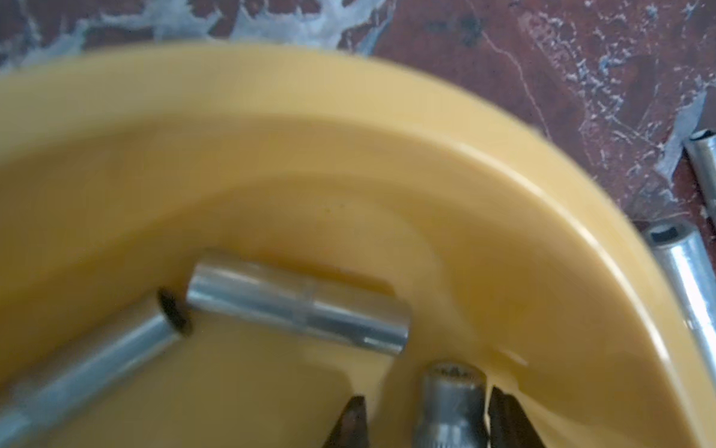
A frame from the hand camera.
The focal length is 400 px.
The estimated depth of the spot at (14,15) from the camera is 9cm.
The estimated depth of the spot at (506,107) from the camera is 11cm.
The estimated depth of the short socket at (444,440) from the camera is 9cm.
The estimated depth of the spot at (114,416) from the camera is 10cm.
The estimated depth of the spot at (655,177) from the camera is 11cm.
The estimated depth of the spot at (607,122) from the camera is 11cm.
